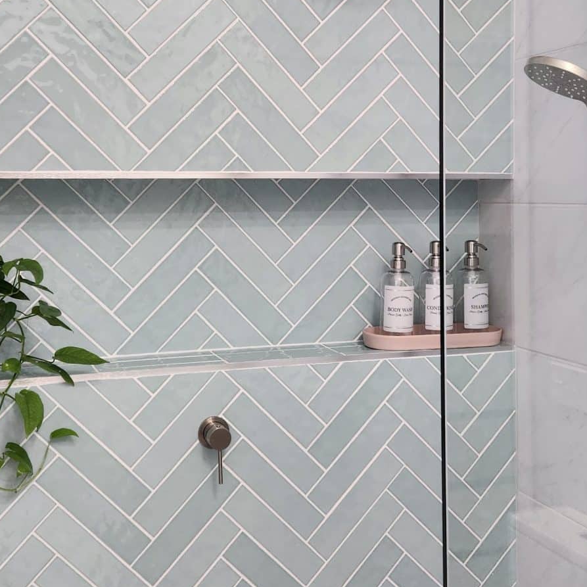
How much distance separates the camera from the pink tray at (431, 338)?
Around 2.20 metres
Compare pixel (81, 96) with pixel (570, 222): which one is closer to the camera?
Pixel (570, 222)
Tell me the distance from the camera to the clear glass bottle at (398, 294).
Around 2.24 metres
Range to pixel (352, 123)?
Around 2.21 metres
